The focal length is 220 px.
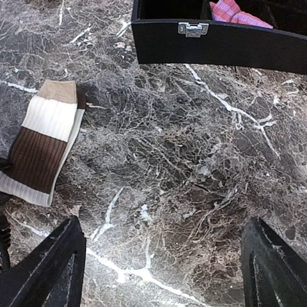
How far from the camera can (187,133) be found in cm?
24.6

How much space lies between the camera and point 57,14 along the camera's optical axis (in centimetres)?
30.2

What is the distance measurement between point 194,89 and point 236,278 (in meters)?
0.230

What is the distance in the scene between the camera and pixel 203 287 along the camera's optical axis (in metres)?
0.208

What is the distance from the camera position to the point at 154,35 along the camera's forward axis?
8.35 inches

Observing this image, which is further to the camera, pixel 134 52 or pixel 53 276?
pixel 134 52

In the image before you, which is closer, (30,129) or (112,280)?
(112,280)

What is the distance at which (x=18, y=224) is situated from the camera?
0.231 m

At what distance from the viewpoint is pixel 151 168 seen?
0.785ft

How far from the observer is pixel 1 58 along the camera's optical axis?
0.290 meters

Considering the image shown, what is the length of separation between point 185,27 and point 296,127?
0.185 meters

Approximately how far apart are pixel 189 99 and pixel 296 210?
0.622 ft

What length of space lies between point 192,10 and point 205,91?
0.133 meters

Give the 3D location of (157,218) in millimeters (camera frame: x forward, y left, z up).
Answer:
(228, -4, -69)

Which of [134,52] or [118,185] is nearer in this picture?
[118,185]

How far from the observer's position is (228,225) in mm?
222

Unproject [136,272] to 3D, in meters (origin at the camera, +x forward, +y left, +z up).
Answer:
(0.215, 0.019, -0.130)

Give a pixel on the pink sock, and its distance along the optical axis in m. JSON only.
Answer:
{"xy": [234, 12], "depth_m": 0.221}

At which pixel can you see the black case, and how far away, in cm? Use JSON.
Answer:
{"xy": [250, 45], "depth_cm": 21.6}

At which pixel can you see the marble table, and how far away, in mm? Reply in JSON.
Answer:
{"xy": [218, 161], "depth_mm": 238}
